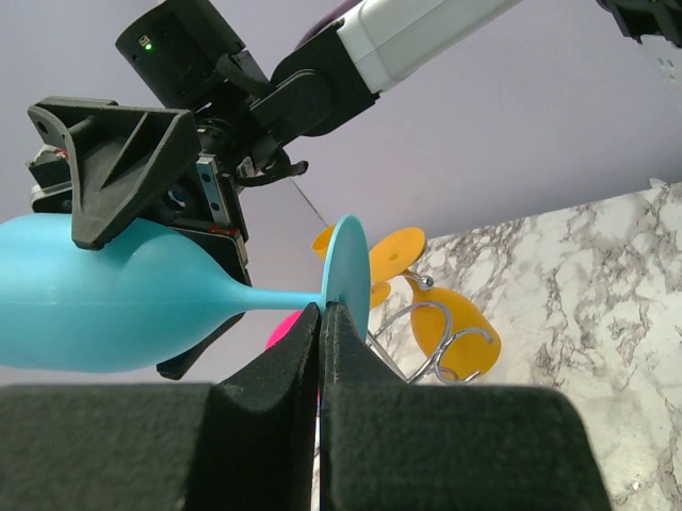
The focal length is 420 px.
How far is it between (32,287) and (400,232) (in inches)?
12.82

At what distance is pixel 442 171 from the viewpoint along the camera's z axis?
2.748ft

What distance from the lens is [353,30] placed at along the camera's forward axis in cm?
26.6

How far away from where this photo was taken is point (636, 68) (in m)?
0.59

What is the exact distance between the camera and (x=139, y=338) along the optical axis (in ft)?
0.58

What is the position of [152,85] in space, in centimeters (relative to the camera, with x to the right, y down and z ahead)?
(-13.2, -12.1, 28.5)

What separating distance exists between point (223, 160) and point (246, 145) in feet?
0.09

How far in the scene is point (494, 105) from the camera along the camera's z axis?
708mm

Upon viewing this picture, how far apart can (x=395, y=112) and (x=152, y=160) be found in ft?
2.20

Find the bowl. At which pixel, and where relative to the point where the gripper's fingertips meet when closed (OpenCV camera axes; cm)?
(101, 309), offset (-9.2, 0.1, 2.0)

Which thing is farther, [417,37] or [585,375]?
[585,375]

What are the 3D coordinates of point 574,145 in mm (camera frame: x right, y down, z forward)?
(390, -196, 701)

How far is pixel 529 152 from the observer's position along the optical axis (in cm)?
74.2

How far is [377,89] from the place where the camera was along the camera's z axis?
0.28m

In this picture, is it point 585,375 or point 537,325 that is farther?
point 537,325

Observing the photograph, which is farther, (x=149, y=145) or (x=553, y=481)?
(x=149, y=145)

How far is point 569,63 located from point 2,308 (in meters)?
0.73

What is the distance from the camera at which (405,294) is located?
80.5cm
